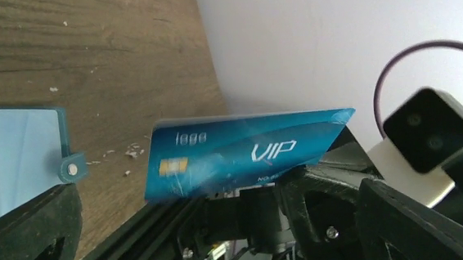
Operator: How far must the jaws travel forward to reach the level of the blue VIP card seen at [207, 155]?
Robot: Roughly 0.030 metres ahead of the tips.
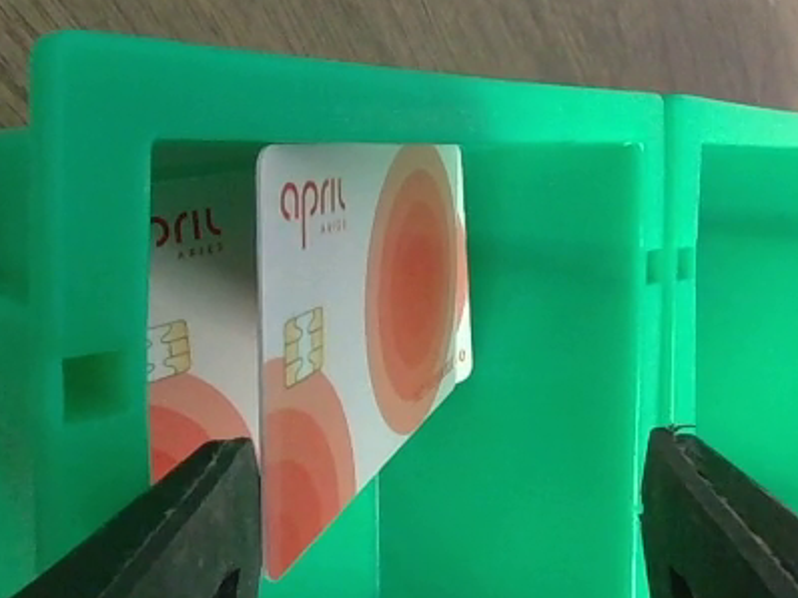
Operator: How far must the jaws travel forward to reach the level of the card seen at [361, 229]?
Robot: Roughly 0.042 metres ahead of the tips.
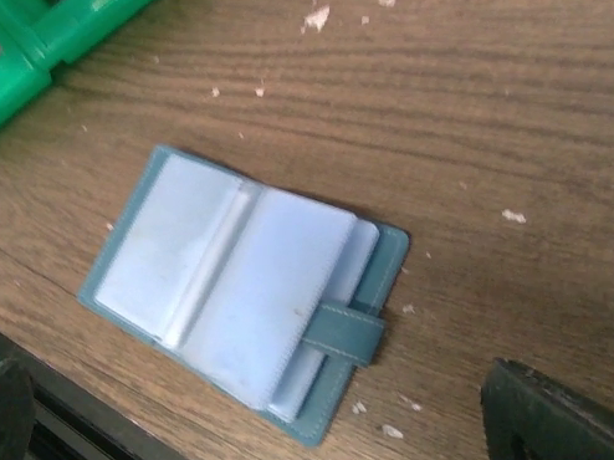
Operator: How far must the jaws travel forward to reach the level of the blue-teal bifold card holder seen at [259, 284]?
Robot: Roughly 0.122 metres ahead of the tips.
